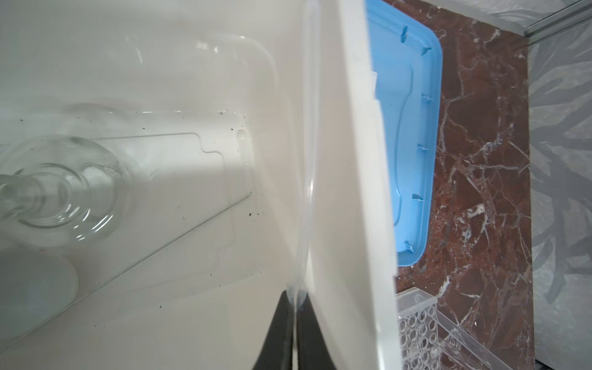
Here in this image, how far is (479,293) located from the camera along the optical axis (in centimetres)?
38.8

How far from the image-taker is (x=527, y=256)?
0.446 meters

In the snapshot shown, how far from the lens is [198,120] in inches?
8.56

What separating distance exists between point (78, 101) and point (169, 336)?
22.4cm

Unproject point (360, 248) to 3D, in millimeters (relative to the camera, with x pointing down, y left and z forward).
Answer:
(26, -28, 89)

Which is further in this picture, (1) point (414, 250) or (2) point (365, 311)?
(1) point (414, 250)

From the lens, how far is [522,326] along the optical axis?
438mm

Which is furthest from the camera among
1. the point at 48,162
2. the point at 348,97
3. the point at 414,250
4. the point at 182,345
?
the point at 414,250

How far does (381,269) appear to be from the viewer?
87 millimetres

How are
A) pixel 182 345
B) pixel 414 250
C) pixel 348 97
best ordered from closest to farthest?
1. pixel 348 97
2. pixel 182 345
3. pixel 414 250

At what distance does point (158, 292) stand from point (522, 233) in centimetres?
66.1

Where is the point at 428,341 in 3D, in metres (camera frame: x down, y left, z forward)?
(0.241, -0.220, 0.340)

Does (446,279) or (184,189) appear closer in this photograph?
(184,189)

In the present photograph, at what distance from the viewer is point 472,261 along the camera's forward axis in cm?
38.1

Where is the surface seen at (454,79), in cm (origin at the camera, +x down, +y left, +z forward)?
(-17.2, -27.9, 36.2)

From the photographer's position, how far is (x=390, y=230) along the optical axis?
0.287 feet

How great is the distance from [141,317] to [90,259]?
0.070 meters

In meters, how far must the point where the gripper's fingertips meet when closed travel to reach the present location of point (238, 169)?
0.165

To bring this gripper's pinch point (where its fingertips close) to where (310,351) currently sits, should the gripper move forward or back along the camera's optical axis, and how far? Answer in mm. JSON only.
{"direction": "back", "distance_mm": 32}

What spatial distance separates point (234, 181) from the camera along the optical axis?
230 mm

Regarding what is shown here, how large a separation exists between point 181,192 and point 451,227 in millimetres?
422

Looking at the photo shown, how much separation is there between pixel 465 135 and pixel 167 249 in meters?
0.487

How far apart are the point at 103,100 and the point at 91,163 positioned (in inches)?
2.11

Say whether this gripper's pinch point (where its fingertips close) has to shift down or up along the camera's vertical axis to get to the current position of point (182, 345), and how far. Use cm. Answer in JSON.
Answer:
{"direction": "down", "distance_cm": 10.5}

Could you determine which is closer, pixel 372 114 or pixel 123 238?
pixel 372 114

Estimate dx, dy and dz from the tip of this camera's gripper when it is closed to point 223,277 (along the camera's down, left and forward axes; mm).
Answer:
(44, 78, 132)

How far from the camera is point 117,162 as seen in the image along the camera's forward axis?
0.193 metres
